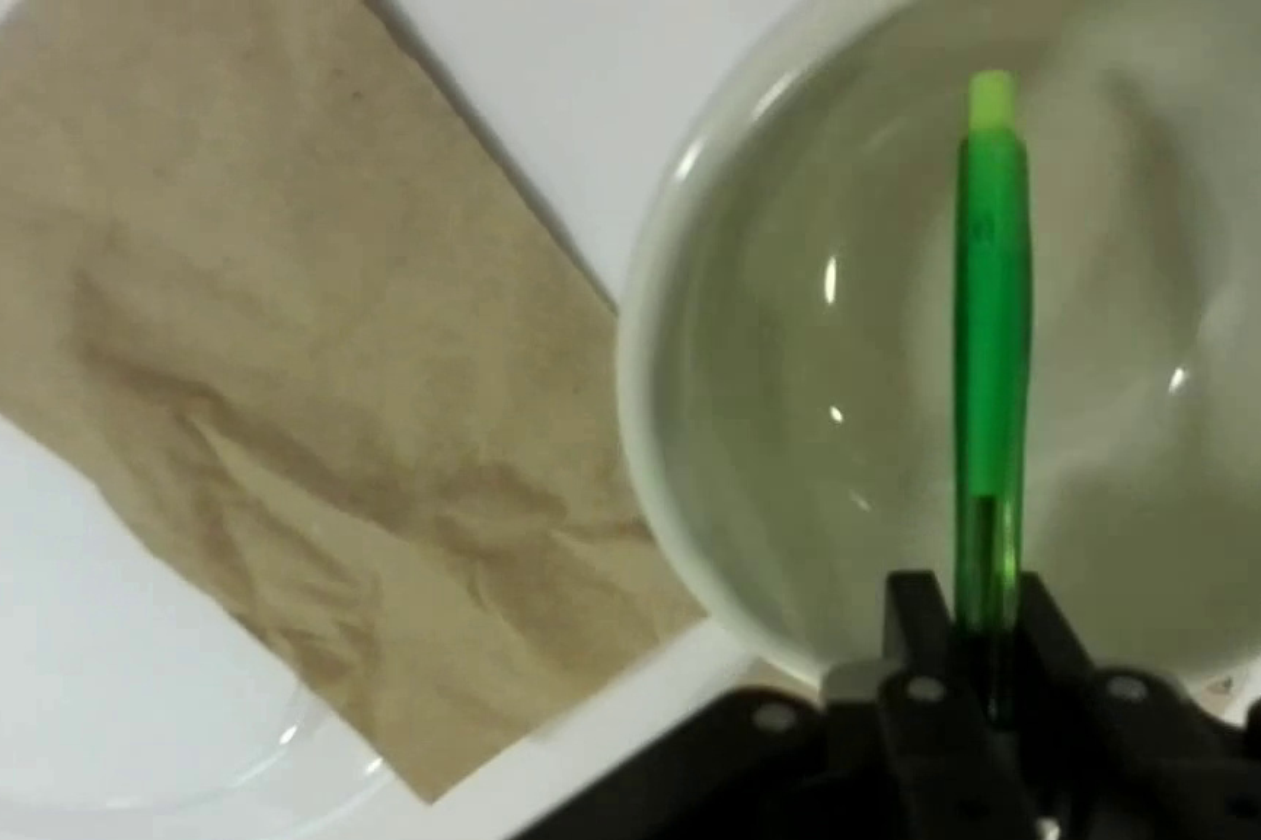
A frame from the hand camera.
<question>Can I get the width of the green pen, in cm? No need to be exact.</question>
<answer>1</answer>
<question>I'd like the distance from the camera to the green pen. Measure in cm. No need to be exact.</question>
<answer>15</answer>
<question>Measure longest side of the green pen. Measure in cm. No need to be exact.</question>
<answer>8</answer>
